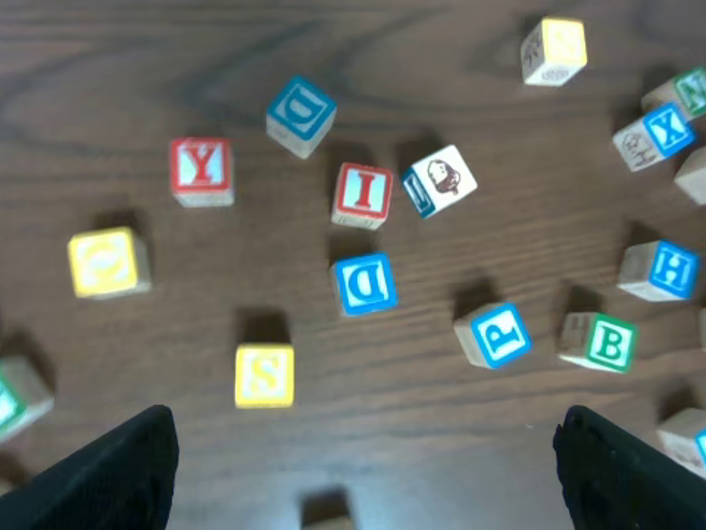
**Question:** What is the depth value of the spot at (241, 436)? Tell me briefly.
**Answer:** The depth at the spot at (241, 436) is 10.8 inches.

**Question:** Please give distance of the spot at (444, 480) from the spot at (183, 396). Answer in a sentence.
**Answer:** A string stretched from the spot at (444, 480) to the spot at (183, 396) would measure 6.4 inches.

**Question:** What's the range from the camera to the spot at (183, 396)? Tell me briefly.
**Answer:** The spot at (183, 396) sits 10.7 inches from the camera.

